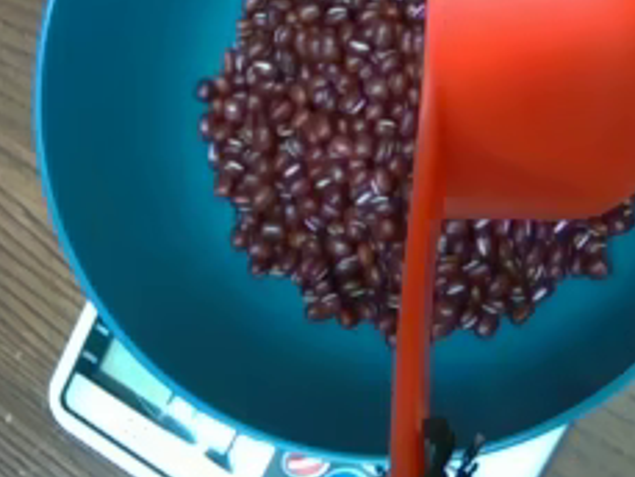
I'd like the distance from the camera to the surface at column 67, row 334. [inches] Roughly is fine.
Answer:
13 in
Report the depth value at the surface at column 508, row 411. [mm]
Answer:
199 mm
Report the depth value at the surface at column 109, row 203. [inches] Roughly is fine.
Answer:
9 in
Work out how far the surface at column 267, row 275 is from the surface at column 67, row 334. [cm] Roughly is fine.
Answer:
11 cm
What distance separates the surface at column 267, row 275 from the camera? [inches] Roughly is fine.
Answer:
10 in
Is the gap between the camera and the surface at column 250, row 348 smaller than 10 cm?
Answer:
No
